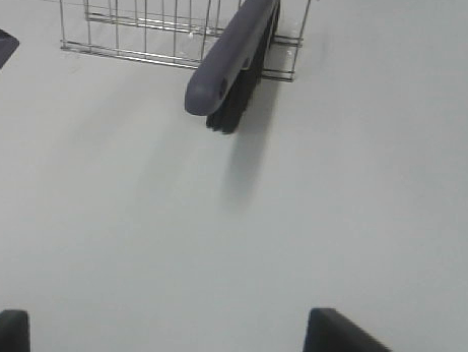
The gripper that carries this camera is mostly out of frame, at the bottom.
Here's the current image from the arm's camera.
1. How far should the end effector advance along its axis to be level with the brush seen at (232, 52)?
0.355 metres.
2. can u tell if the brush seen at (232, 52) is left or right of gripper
Right.
